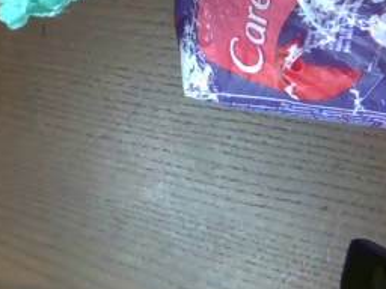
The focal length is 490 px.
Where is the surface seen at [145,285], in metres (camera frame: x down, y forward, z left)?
(0.070, 0.248, 0.024)

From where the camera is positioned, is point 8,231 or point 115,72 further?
point 8,231

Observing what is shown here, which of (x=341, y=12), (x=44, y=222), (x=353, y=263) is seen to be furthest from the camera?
(x=44, y=222)

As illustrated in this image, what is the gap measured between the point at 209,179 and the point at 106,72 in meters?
0.063

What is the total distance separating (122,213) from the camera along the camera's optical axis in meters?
0.233

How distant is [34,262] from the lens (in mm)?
260

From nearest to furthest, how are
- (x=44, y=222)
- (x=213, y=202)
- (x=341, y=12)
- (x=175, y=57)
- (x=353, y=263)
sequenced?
(x=353, y=263) → (x=341, y=12) → (x=175, y=57) → (x=213, y=202) → (x=44, y=222)

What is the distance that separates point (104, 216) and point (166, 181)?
0.039 metres

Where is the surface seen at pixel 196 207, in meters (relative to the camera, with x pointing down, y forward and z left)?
(0.027, 0.223, -0.001)

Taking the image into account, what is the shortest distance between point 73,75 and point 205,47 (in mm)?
91

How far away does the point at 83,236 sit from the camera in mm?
245

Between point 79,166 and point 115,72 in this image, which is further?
point 79,166

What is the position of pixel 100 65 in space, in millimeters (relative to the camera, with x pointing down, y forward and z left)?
(-34, 205, 39)

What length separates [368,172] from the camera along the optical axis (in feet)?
0.657

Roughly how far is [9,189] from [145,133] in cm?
8.4

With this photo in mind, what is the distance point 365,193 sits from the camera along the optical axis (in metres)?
0.204

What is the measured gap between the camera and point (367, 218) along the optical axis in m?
0.208

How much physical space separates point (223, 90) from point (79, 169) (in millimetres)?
110

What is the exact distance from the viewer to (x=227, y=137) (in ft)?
0.677

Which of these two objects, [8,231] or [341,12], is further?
[8,231]

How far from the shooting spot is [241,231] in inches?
8.78

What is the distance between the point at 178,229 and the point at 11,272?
108mm

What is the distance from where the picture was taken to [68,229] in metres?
0.245
